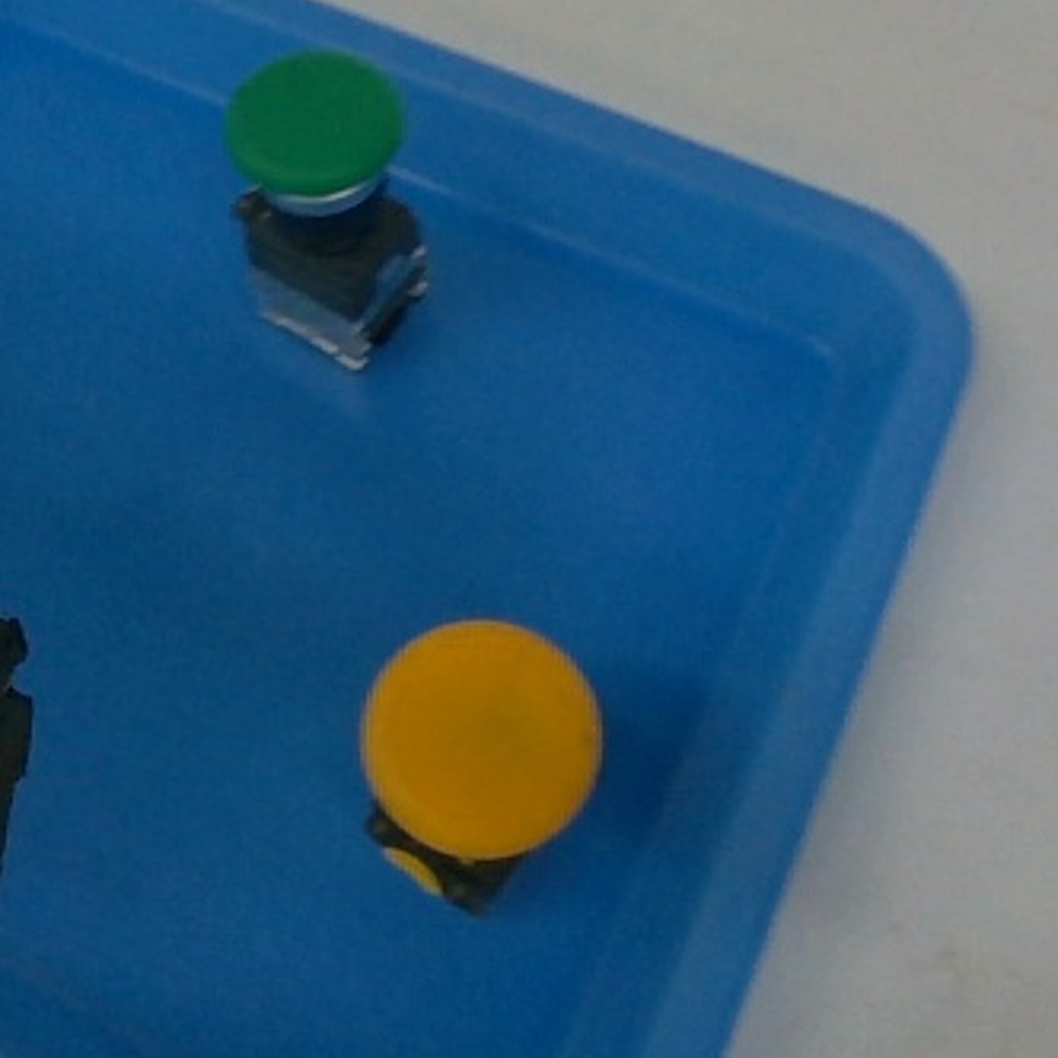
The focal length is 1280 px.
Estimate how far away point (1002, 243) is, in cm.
36.7
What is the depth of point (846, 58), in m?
0.407
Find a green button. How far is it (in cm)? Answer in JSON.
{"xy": [317, 132], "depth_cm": 28.4}
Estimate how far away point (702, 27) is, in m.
0.415
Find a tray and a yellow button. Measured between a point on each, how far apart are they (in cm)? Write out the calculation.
Tray: pixel (30, 530), depth ≈ 32.0 cm
Yellow button: pixel (479, 740), depth ≈ 21.8 cm
Difference across the image ≈ 11.1 cm
Depth difference = 32.0 - 21.8 = 10.2 cm
Straight-line distance = √(difference across the image² + depth difference²) = √(11.1² + 10.2²) = 15.1 cm
